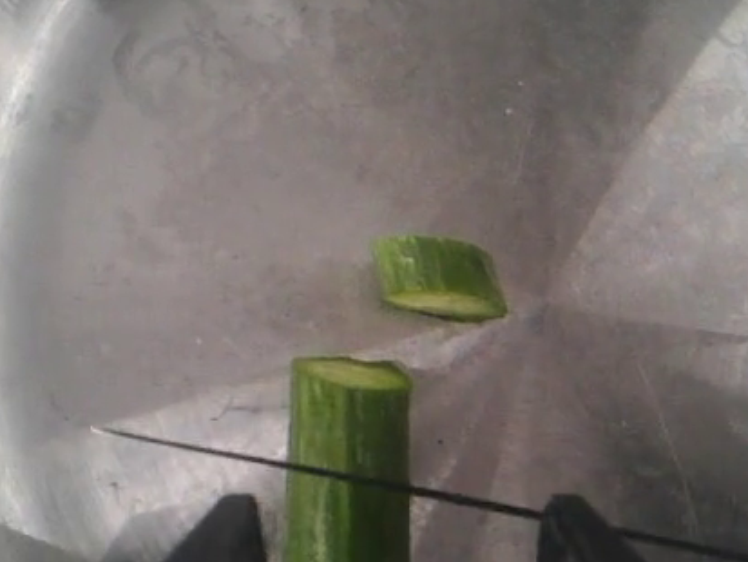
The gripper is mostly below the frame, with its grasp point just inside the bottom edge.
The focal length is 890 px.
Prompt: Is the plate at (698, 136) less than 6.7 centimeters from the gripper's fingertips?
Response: no

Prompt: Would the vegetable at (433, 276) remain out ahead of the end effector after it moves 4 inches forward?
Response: no

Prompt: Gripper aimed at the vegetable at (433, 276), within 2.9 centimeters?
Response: yes

